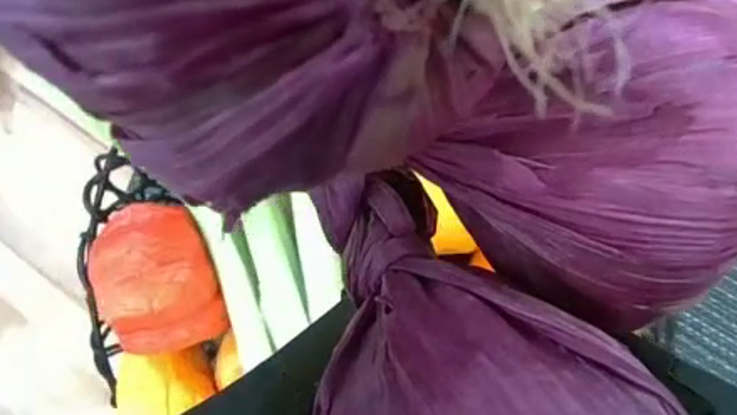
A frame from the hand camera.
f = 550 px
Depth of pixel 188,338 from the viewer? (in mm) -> 266
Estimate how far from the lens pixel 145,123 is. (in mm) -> 73
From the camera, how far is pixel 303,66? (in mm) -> 72
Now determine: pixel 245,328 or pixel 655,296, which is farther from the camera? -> pixel 245,328
